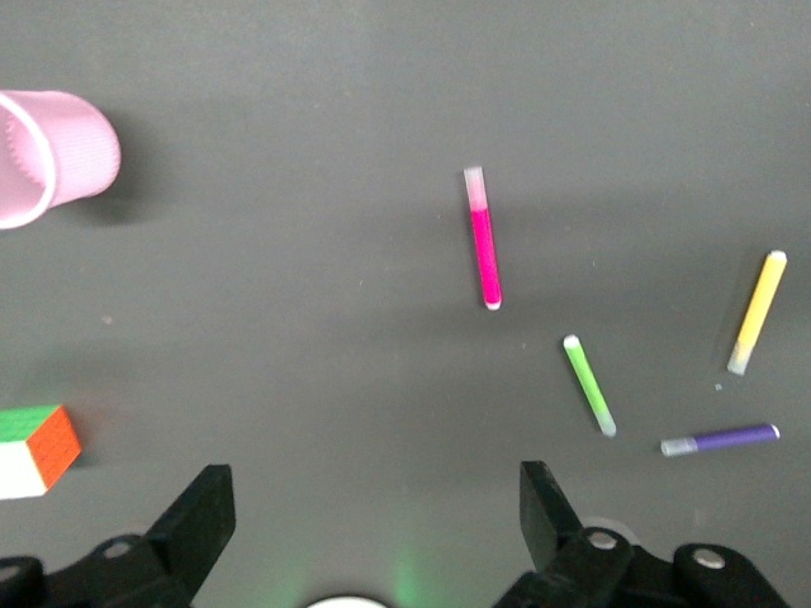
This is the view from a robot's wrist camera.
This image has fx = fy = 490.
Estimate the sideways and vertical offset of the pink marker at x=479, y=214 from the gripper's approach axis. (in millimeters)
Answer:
It's 71 millimeters right and 121 millimeters up.
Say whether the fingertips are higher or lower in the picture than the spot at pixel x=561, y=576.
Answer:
In the picture, the fingertips appear higher than the spot at pixel x=561, y=576.
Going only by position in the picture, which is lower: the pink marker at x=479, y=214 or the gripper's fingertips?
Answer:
The gripper's fingertips are lower in the picture.
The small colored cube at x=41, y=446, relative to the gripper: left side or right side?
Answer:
Left, as far as I can tell.
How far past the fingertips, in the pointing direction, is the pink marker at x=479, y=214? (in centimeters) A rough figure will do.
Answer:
Approximately 28 centimeters.
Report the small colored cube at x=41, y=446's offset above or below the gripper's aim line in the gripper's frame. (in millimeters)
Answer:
It's 90 millimeters down.
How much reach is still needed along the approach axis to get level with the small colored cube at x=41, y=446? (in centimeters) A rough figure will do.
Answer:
Still 28 centimeters.
